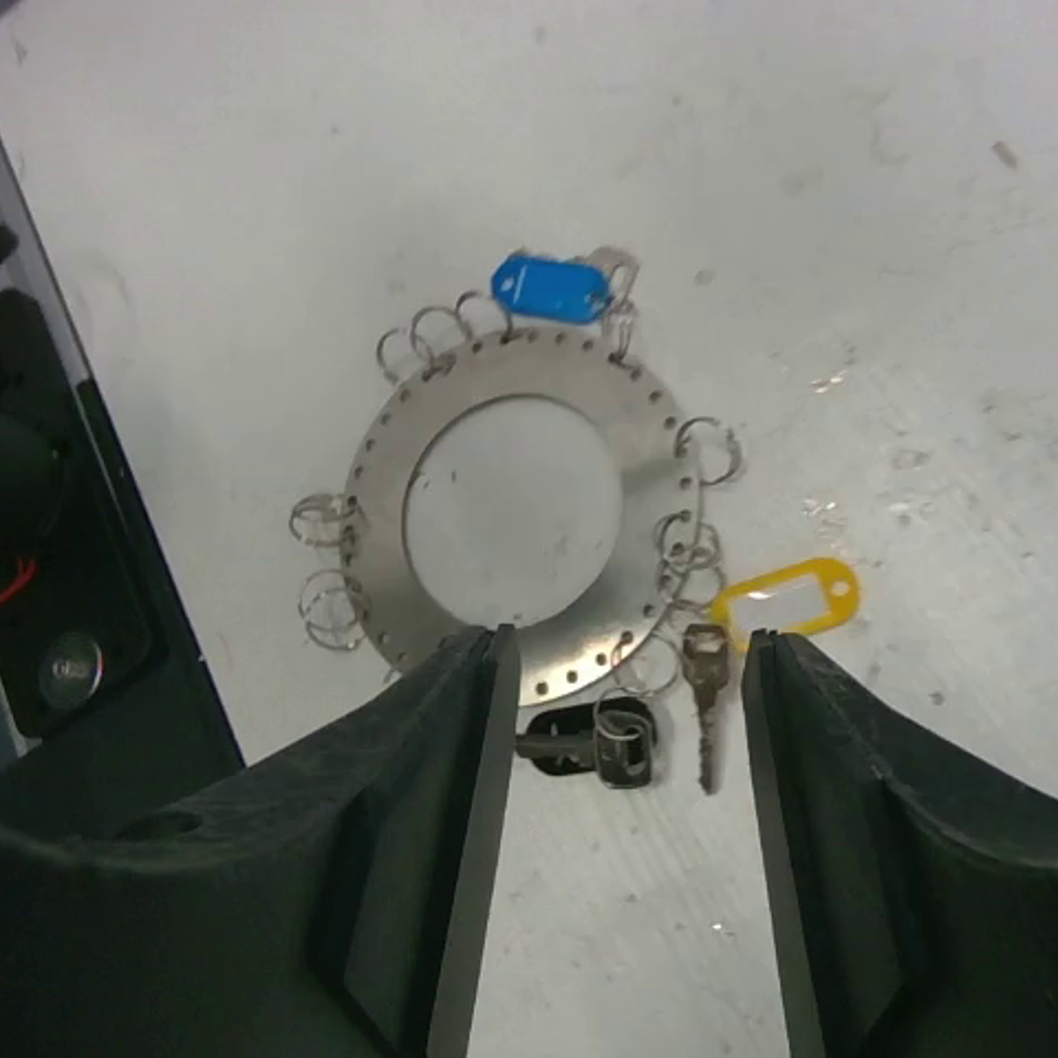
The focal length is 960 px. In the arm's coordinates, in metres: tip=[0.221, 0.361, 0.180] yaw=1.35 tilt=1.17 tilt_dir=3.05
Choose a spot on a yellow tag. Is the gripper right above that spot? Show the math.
Yellow tag: at (785, 598)
Going straight down, the gripper lands at: (784, 723)
Offset right in the picture ~ 0.002 m
Offset up in the picture ~ 0.039 m
Picture right, in the arm's axes = (cos(yaw), sin(yaw)) = (cos(1.35), sin(1.35)) = (0.219, 0.976)
Picture up, in the arm's axes = (-sin(yaw), cos(yaw)) = (-0.976, 0.219)
Move = offset right * picture right + offset up * picture up = 0.002 * (0.219, 0.976) + 0.039 * (-0.976, 0.219) = (-0.038, 0.010) m
Goal = tip + move = (0.221, 0.361) + (-0.038, 0.010) = (0.183, 0.371) m
Length of the move = sqrt((-0.038)**2 + 0.010**2) = 0.039 m
Lined up (within 0.02 m)? 0.039 >= 0.02, so no
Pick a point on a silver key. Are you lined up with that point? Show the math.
Silver key: at (704, 695)
Going straight down, the gripper lands at: (784, 723)
Offset right in the picture ~ -0.026 m
Offset up in the picture ~ 0.010 m
Picture right, in the arm's axes = (cos(yaw), sin(yaw)) = (cos(1.35), sin(1.35)) = (0.219, 0.976)
Picture up, in the arm's axes = (-sin(yaw), cos(yaw)) = (-0.976, 0.219)
Move = offset right * picture right + offset up * picture up = -0.026 * (0.219, 0.976) + 0.010 * (-0.976, 0.219) = (-0.015, -0.023) m
Goal = tip + move = (0.221, 0.361) + (-0.015, -0.023) = (0.206, 0.338) m
Length of the move = sqrt((-0.015)**2 + (-0.023)**2) = 0.027 m
Lined up (within 0.02 m)? 0.027 >= 0.02, so no
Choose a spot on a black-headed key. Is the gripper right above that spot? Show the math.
Black-headed key: at (591, 739)
Going straight down, the gripper lands at: (784, 723)
Offset right in the picture ~ -0.063 m
Offset up in the picture ~ -0.004 m
Picture right, in the arm's axes = (cos(yaw), sin(yaw)) = (cos(1.35), sin(1.35)) = (0.219, 0.976)
Picture up, in the arm's axes = (-sin(yaw), cos(yaw)) = (-0.976, 0.219)
Move = offset right * picture right + offset up * picture up = -0.063 * (0.219, 0.976) + (-0.004) * (-0.976, 0.219) = (-0.010, -0.062) m
Goal = tip + move = (0.221, 0.361) + (-0.010, -0.062) = (0.211, 0.299) m
Length of the move = sqrt((-0.010)**2 + (-0.062)**2) = 0.063 m
Lined up (within 0.02 m)? 0.063 >= 0.02, so no
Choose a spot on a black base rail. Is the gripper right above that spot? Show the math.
Black base rail: at (54, 508)
Going straight down, the gripper lands at: (784, 723)
Offset right in the picture ~ -0.292 m
Offset up in the picture ~ 0.090 m
Picture right, in the arm's axes = (cos(yaw), sin(yaw)) = (cos(1.35), sin(1.35)) = (0.219, 0.976)
Picture up, in the arm's axes = (-sin(yaw), cos(yaw)) = (-0.976, 0.219)
Move = offset right * picture right + offset up * picture up = -0.292 * (0.219, 0.976) + 0.090 * (-0.976, 0.219) = (-0.152, -0.265) m
Goal = tip + move = (0.221, 0.361) + (-0.152, -0.265) = (0.069, 0.096) m
Length of the move = sqrt((-0.152)**2 + (-0.265)**2) = 0.305 m
Lined up (within 0.02 m)? 0.305 >= 0.02, so no
